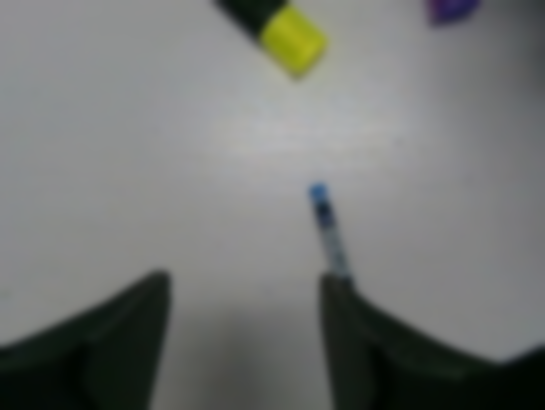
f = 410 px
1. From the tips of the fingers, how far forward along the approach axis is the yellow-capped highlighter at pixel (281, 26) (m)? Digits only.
0.161
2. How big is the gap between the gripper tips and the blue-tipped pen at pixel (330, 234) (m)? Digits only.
0.109
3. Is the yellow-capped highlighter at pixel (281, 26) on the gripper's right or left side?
right
